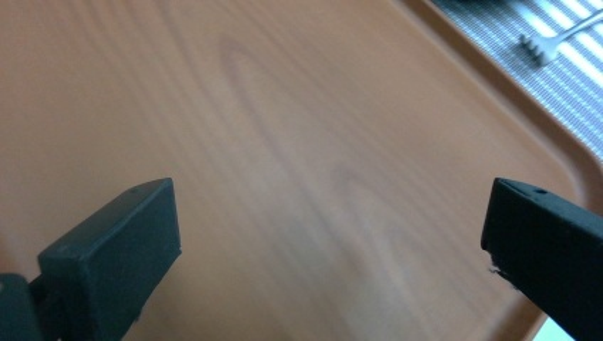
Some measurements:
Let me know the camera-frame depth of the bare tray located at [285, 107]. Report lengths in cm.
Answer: 16.9 centimetres.
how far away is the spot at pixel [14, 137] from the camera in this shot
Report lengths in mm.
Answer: 143 millimetres.
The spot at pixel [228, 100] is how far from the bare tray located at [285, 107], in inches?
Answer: 1.2 inches.
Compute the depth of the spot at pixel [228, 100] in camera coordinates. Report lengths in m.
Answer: 0.165 metres.
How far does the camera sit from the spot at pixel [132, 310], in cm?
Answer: 6.8 centimetres.
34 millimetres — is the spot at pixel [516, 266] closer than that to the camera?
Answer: No.
